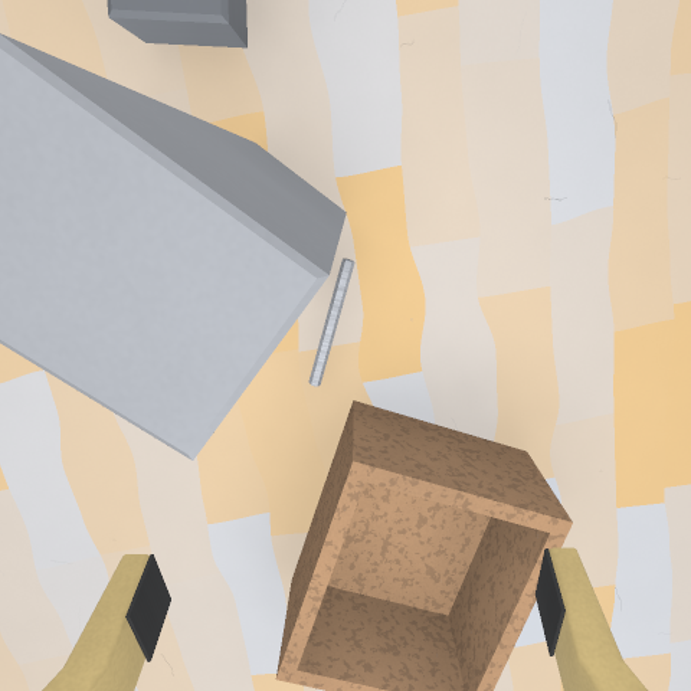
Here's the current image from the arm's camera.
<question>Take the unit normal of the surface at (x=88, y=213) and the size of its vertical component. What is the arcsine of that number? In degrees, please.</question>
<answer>90</answer>
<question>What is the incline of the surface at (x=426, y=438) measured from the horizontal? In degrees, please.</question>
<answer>90</answer>
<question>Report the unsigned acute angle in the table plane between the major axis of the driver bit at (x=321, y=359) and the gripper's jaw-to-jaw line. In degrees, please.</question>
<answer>72</answer>
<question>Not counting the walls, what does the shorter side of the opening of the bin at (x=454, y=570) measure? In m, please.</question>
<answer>0.054</answer>
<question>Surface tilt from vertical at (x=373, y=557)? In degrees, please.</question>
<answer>90</answer>
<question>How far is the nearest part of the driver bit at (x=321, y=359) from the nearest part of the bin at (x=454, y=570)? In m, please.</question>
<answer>0.012</answer>
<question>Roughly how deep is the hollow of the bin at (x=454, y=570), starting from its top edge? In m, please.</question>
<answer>0.039</answer>
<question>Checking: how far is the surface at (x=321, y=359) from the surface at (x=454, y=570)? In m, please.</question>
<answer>0.093</answer>
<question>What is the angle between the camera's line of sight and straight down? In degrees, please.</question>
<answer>16</answer>
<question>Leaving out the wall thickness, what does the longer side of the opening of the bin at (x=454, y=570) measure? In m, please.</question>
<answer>0.064</answer>
